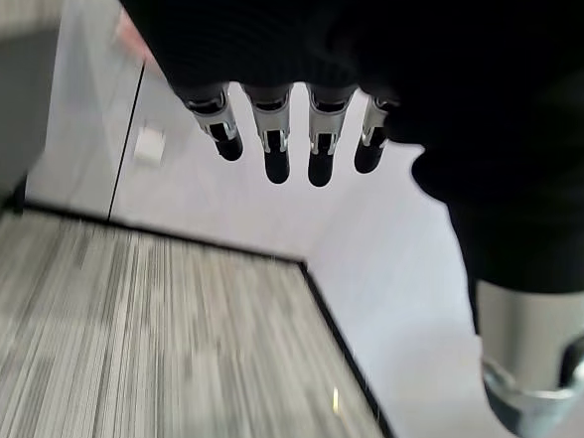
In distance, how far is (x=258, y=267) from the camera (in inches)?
41.98

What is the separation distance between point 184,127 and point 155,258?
36.5 centimetres

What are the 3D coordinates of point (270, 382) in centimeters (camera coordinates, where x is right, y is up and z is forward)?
(-5.2, -40.0, 73.2)

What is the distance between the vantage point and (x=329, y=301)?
40.43 inches

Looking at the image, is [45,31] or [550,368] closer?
[550,368]

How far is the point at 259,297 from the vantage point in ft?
3.12

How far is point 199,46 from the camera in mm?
70

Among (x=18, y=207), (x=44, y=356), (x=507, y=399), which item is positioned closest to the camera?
(x=507, y=399)

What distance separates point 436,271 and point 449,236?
0.09m

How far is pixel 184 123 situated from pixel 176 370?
0.60 meters

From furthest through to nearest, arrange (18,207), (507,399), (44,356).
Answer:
(18,207) → (44,356) → (507,399)

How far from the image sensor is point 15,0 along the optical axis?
1.645 ft

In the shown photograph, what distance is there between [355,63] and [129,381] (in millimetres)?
700

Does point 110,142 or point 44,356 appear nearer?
point 44,356

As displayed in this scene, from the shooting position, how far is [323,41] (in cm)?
6.4

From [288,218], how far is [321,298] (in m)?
0.30

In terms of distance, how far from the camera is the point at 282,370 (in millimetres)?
776

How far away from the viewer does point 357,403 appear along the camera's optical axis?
80.6 centimetres

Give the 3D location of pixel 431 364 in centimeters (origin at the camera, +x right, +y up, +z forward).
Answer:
(33.0, -34.3, 70.3)

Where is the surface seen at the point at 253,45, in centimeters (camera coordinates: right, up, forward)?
(-0.8, 3.6, 6.8)

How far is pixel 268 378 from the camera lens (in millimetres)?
737

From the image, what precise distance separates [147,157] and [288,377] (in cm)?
68.6
